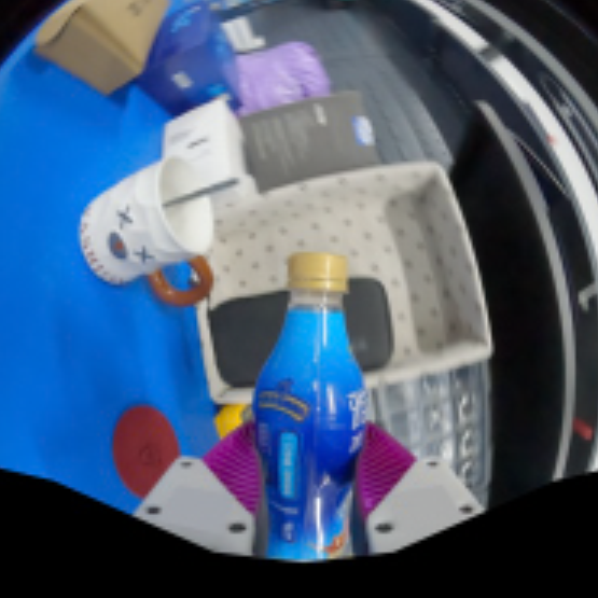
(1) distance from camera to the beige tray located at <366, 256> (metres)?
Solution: 0.388 m
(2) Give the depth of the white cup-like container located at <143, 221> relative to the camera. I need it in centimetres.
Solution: 15.7 cm
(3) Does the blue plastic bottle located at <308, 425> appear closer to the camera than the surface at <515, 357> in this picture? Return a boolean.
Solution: True
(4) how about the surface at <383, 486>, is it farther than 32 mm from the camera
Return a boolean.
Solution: True
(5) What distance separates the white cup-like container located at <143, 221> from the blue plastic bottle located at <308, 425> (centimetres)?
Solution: 15.4 cm
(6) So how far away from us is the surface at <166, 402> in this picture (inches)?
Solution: 9.7 in
